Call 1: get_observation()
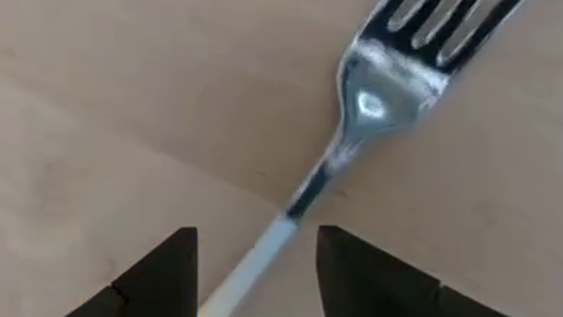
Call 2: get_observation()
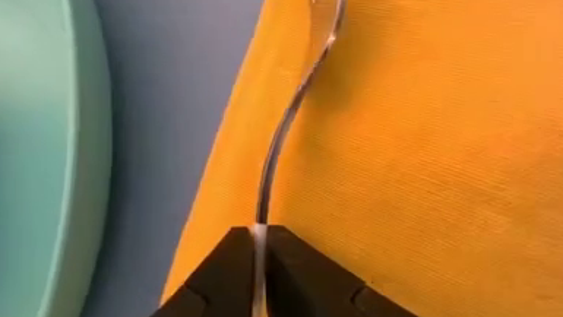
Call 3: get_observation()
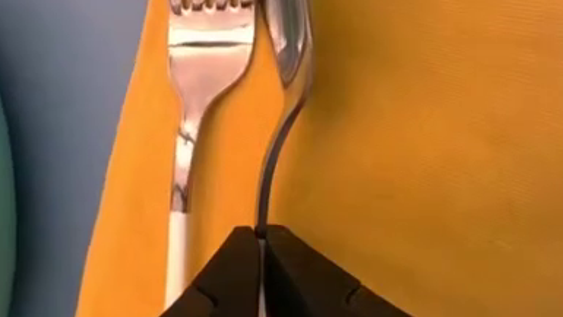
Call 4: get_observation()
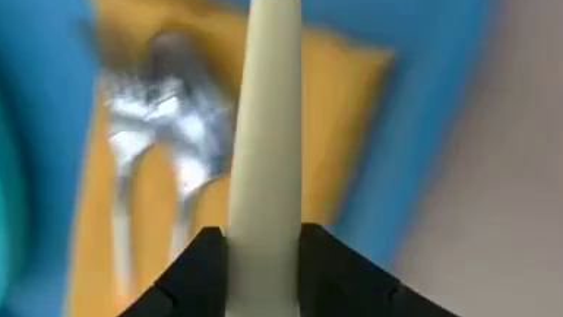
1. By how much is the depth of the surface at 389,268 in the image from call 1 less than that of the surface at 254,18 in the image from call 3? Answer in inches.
1.4 inches
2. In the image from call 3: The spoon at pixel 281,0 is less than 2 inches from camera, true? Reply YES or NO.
NO
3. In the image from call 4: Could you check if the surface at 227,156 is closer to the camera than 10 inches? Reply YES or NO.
YES
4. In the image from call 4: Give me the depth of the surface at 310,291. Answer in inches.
3.4 inches
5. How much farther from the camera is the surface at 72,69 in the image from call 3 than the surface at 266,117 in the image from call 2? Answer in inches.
1.5 inches
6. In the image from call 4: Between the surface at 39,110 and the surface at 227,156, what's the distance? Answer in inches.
5.1 inches
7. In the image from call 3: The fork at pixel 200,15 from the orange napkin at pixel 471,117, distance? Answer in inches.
2.8 inches
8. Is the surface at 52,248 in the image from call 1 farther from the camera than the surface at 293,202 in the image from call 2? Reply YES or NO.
YES
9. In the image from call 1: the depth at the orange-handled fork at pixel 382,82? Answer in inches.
4.7 inches
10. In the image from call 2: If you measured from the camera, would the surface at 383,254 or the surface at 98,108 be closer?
The surface at 383,254
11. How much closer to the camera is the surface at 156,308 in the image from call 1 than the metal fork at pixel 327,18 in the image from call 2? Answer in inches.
1.6 inches
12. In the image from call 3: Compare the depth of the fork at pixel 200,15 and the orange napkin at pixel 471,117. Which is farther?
The fork
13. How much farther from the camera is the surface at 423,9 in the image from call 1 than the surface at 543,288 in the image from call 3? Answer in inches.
1.1 inches
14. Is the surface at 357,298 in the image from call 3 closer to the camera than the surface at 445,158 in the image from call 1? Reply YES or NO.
YES
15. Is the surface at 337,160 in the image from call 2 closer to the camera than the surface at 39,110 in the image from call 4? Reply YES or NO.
YES
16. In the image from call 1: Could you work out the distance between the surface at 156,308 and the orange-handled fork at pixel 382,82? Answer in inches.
3.2 inches
